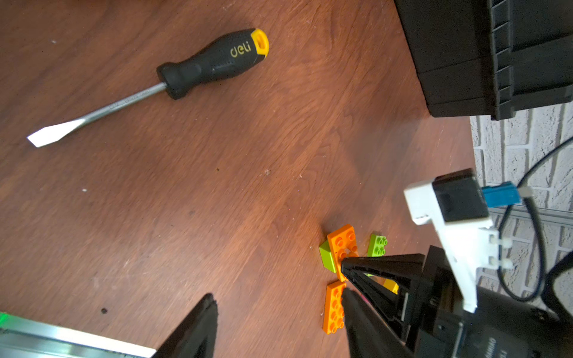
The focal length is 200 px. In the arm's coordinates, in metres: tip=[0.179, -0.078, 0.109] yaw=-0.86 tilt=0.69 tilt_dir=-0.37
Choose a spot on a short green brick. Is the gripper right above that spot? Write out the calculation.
Short green brick: at (325, 249)
Where the gripper would land: (212, 225)
Error right in the picture ≈ 0.134 m
Error up in the picture ≈ -0.056 m
Picture right, in the arm's axes = (cos(yaw), sin(yaw)) = (cos(-0.86), sin(-0.86)) = (0.652, -0.758)
Picture up, in the arm's axes = (-sin(yaw), cos(yaw)) = (0.758, 0.652)
Move = error right · picture right + error up · picture up = 0.134 · (0.652, -0.758) + (-0.056) · (0.758, 0.652) = (0.045, -0.138) m
Goal = tip + move = (0.179, -0.078) + (0.045, -0.138) = (0.224, -0.216) m
Length of the move = √(0.045² + (-0.138)²) = 0.145 m
Lined up (within 0.02 m)? 0.145 ≥ 0.02, so no
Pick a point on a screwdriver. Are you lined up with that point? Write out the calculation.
Screwdriver: at (239, 49)
Where the gripper would land: (212, 225)
Error right in the picture ≈ 0.021 m
Error up in the picture ≈ 0.133 m
Picture right, in the arm's axes = (cos(yaw), sin(yaw)) = (cos(-0.86), sin(-0.86)) = (0.652, -0.758)
Picture up, in the arm's axes = (-sin(yaw), cos(yaw)) = (0.758, 0.652)
Move = error right · picture right + error up · picture up = 0.021 · (0.652, -0.758) + 0.133 · (0.758, 0.652) = (0.115, 0.071) m
Goal = tip + move = (0.179, -0.078) + (0.115, 0.071) = (0.294, -0.007) m
Length of the move = √(0.115² + 0.071²) = 0.135 m
Lined up (within 0.02 m)? 0.135 ≥ 0.02, so no
